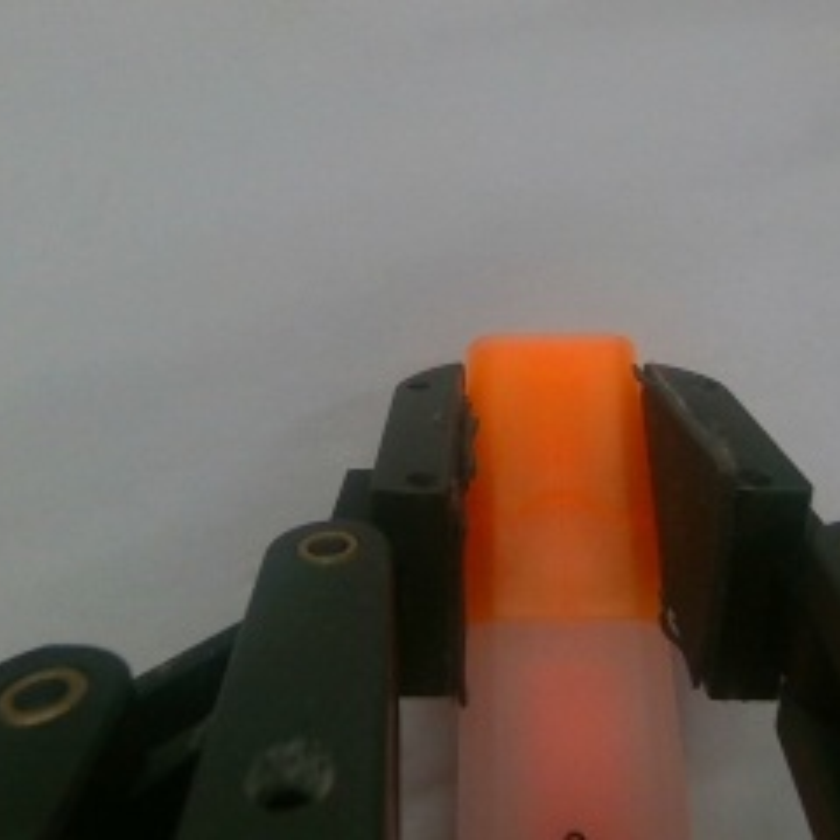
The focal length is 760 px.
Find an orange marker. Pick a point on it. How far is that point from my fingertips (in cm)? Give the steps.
Where the fingertips would meet: pixel (543, 433), depth: about 11.2 cm
Orange marker: pixel (572, 740), depth: about 7.0 cm
Forward = object depth - fingertip depth = 7.0 - 11.2 = -4.2 cm
Right of the fingertips: about -0.1 cm
Down from the fingertips: about 2.8 cm
Distance = sqrt(forward^2 + right^2 + down^2) = sqrt((-4.2)^2 + (-0.1)^2 + 2.8^2) = 5.0 cm
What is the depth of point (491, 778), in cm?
6.8
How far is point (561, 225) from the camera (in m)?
0.138
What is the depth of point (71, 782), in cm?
5.0
